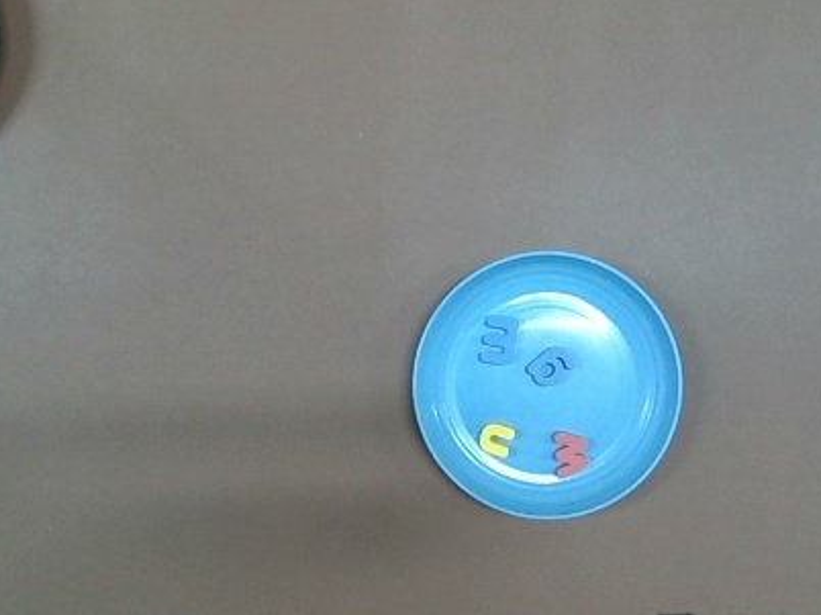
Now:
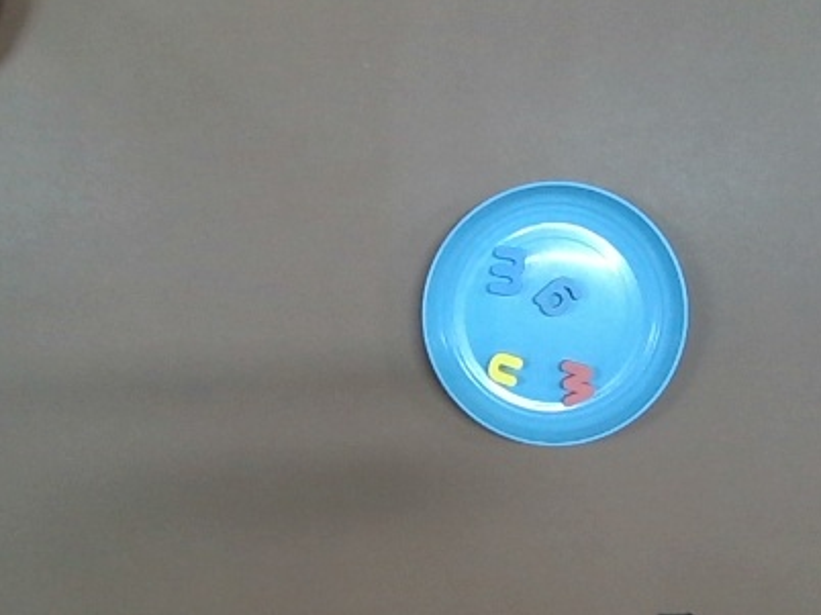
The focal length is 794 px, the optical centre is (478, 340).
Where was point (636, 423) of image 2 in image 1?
[630, 495]
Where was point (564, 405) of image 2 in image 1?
[557, 477]
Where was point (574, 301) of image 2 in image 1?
[567, 370]
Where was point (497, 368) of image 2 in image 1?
[489, 439]
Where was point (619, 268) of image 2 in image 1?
[613, 337]
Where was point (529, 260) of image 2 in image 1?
[522, 329]
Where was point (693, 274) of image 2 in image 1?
[687, 344]
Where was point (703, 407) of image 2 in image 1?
[699, 479]
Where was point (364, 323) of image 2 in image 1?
[355, 392]
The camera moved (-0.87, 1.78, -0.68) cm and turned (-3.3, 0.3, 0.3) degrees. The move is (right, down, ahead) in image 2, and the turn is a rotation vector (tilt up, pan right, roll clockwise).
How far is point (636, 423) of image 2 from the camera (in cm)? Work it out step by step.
Same point in image 1: (630, 495)
Lens distortion: small
With the camera's turn undone = (630, 495) rotated by (3.3, -0.3, -0.3) degrees = (625, 447)
Disparity in y = 447 - 423 = 24 px
Pixels from centre = 447 - 340 = 107 px
Depth = (focal length * move down - pixels from centre * move ahead) / disparity = (794 * 1.78 - 107 * (-0.68)) / 24 = (1413.32 - (-72.76)) / 24 = 1486.08 / 24 = 61.9 cm
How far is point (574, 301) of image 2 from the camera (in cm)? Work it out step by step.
Same point in image 1: (567, 370)
Lens distortion: small
With the camera's turn undone = (567, 370) rotated by (3.3, -0.3, -0.3) degrees = (563, 324)
Disparity in y = 324 - 301 = 23 px
Pixels from centre = 324 - 340 = -16 px
Depth = (focal length * move down - pixels from centre * move ahead) / disparity = (794 * 1.78 - (-16) * (-0.68)) / 23 = (1413.32 - 10.88) / 23 = 1402.44 / 23 = 61.0 cm
